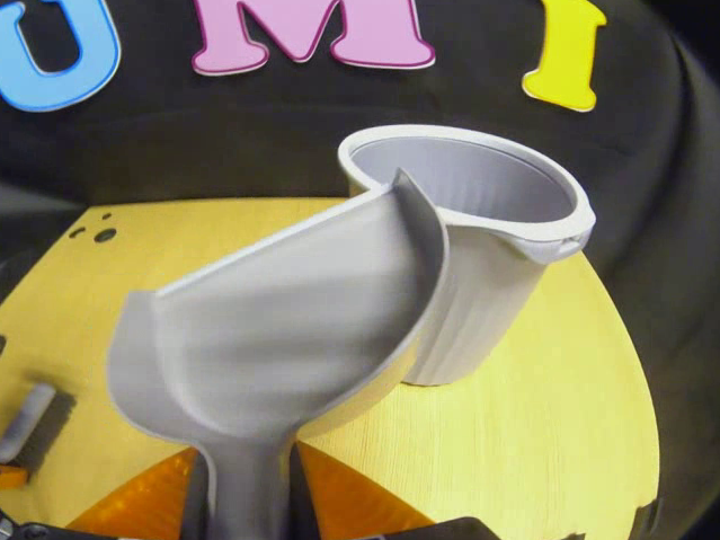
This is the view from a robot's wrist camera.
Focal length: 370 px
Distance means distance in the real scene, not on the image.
distance from pixel x=71, y=496 to pixel x=412, y=450 is roughly 43.6 cm
The camera sees pixel x=302, y=514 at a depth of 8.1 cm.
The picture puts pixel x=81, y=161 at a depth of 48.7 cm.
